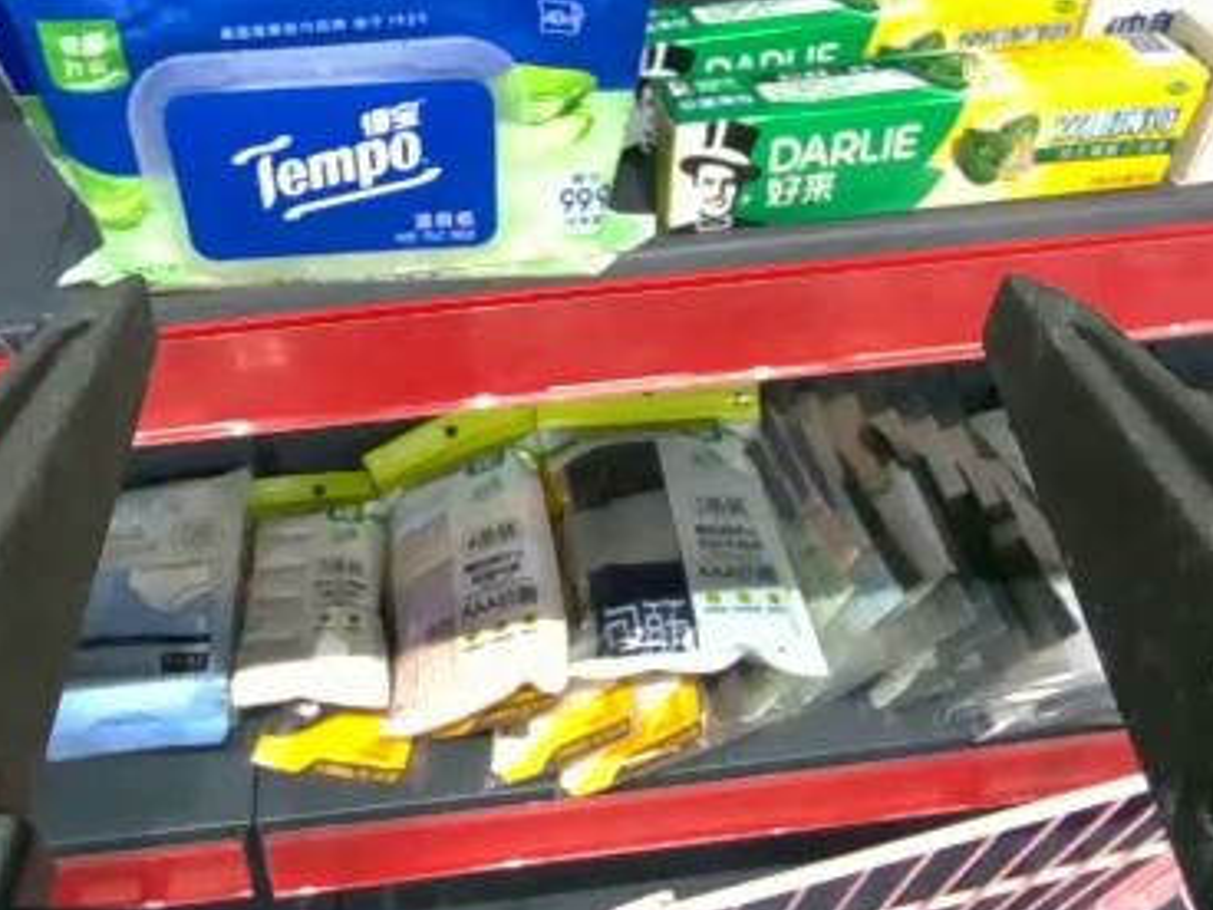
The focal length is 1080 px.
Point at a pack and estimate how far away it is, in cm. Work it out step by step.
Pixel: (327, 107)
Opposite edges: (29, 121), (635, 90)
Span in pixels = √((635 - 29)² + (121 - 90)²) = 607 px
Real span ≈ 18.9 cm
Depth = focal length × real span / span in pixels = 1080 × 18.9 / 607 = 33.6 cm
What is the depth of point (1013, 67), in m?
0.399
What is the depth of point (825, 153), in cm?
39.1
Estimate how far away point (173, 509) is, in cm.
76.9
